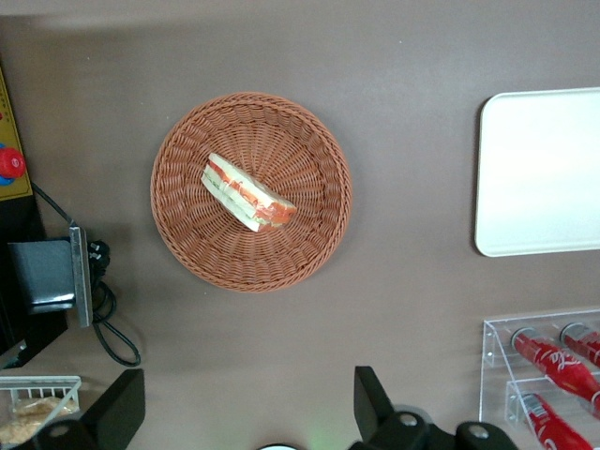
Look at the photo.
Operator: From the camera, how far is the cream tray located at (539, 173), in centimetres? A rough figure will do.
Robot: 59 centimetres
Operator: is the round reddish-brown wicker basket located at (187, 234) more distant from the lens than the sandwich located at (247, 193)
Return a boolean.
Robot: true
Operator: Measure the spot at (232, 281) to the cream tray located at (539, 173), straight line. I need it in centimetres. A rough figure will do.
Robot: 53 centimetres
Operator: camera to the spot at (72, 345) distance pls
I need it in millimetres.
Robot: 629 millimetres
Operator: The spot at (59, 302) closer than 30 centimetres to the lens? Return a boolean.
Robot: false
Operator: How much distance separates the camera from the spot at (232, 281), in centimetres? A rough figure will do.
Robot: 57 centimetres
